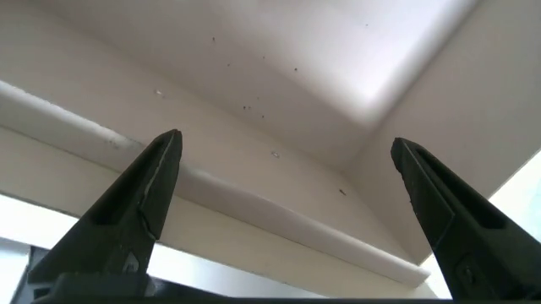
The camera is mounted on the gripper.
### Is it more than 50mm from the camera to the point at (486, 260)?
Yep.

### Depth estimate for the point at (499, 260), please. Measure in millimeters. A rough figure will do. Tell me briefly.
About 74mm.

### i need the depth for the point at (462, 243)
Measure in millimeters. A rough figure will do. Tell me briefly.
Estimated at 89mm.

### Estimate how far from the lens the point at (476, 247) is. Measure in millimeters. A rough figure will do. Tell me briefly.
Roughly 83mm from the viewpoint.

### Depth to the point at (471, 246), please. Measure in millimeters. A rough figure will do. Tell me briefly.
85mm, roughly.

